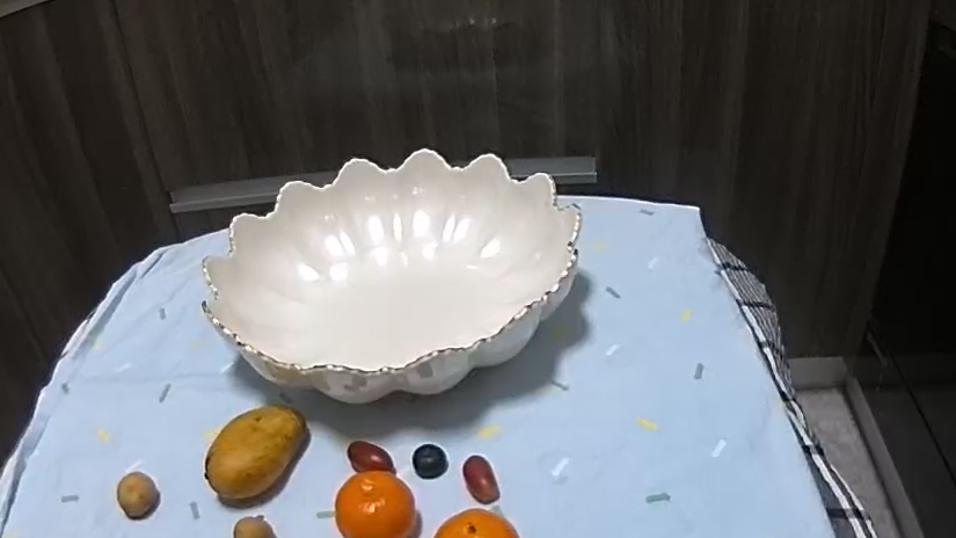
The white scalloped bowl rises 2.4 inches from the tabletop.
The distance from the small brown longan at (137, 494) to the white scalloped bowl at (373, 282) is 10.7 inches.
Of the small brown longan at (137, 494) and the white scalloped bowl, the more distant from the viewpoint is the white scalloped bowl.
